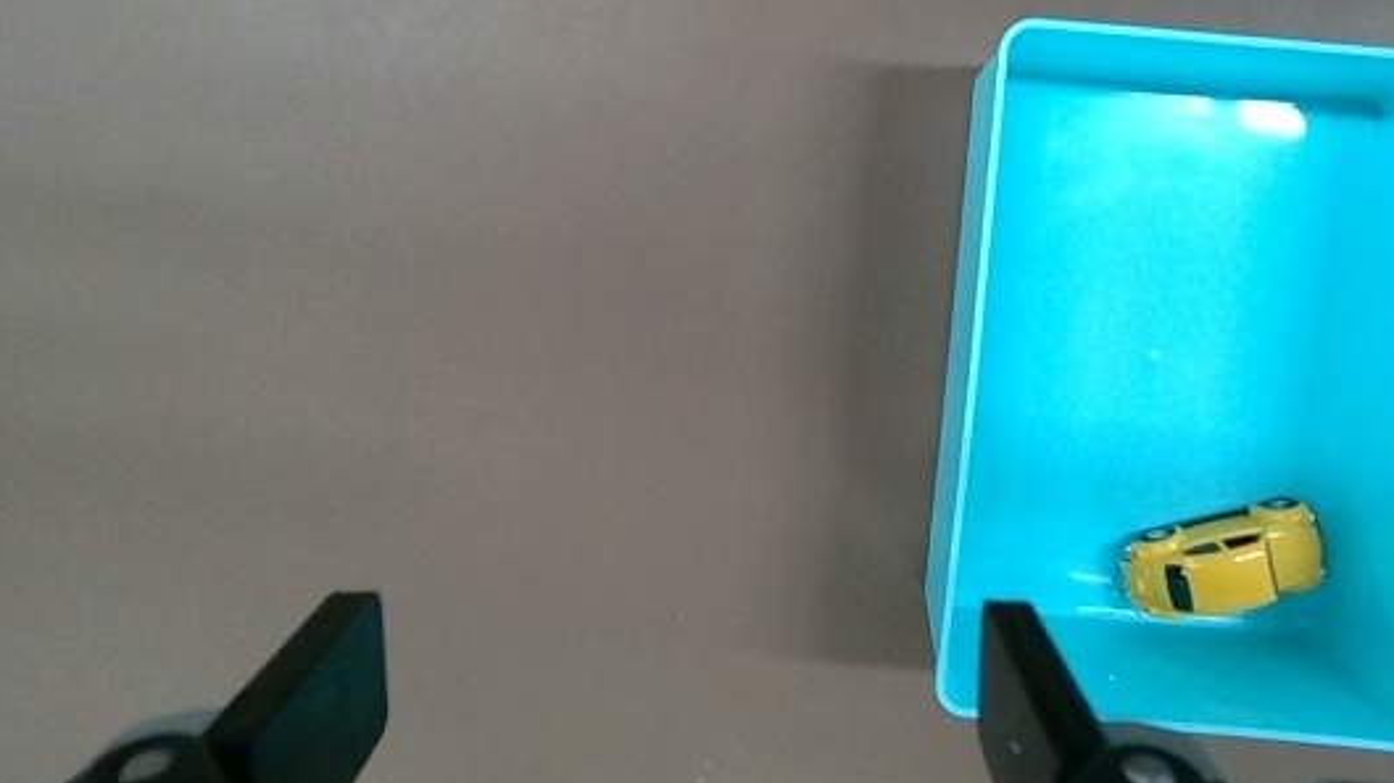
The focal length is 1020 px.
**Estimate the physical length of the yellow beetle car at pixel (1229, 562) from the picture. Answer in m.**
0.105 m

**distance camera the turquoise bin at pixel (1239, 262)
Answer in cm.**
55.2 cm

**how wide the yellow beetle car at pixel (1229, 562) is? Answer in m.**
0.050 m

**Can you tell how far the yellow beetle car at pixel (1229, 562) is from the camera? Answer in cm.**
52.7 cm

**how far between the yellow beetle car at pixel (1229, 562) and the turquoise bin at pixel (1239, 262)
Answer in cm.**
15.9 cm

